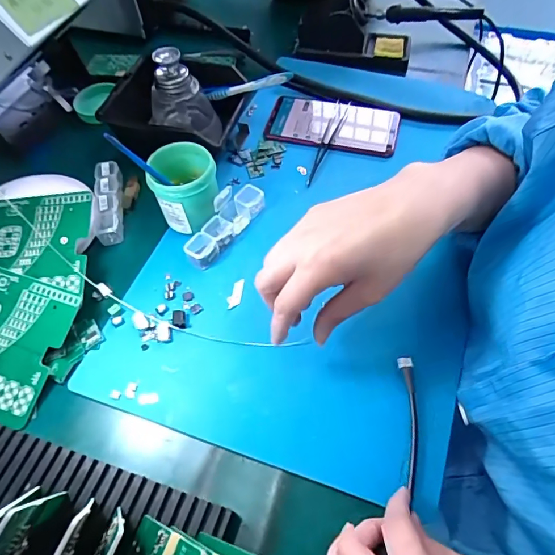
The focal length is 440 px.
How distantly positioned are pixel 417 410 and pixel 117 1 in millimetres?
620

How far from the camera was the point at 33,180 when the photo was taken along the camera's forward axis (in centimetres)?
47.4

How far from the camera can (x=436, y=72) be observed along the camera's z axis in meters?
0.582

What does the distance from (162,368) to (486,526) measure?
0.336m

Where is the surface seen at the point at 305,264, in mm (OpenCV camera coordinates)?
(17, -8, 266)

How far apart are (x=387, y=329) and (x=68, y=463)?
0.846 ft

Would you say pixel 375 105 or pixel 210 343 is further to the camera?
pixel 375 105

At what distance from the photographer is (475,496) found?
0.415 m

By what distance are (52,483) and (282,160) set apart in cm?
36.3

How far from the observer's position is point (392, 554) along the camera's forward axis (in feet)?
0.771

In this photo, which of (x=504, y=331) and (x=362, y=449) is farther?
(x=362, y=449)

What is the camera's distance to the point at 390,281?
274 mm

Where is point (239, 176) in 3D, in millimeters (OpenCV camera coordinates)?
(-41, -109, 476)

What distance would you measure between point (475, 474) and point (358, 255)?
29.9 centimetres

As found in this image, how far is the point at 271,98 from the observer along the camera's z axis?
1.786ft

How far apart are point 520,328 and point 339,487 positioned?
16.5cm

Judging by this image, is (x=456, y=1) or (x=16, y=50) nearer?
(x=16, y=50)

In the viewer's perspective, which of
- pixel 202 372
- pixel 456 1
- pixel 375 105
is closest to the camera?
pixel 202 372

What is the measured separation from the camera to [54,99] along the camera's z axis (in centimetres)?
58.7

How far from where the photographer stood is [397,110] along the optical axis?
512 millimetres

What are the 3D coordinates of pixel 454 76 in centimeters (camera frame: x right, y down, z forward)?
(23.8, -27.1, 57.4)

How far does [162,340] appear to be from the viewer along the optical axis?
376mm

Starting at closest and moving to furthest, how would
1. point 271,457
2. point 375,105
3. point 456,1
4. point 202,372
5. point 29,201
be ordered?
point 271,457
point 202,372
point 29,201
point 375,105
point 456,1
